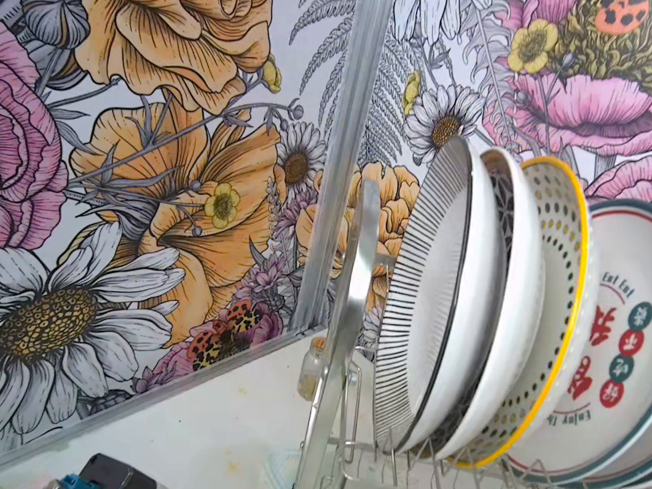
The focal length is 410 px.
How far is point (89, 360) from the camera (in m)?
0.540
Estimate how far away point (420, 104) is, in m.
0.637
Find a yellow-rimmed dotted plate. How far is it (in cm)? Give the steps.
Pixel: (568, 249)
Opposite edges: (508, 450), (572, 173)
Apparent size = √((572 - 508)² + (450 - 173)²) = 284 px
Real size ≈ 14.4 cm
Distance = focal length · real size / apparent size = 410 · 14.4 / 284 = 20.8 cm
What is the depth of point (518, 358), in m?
0.210
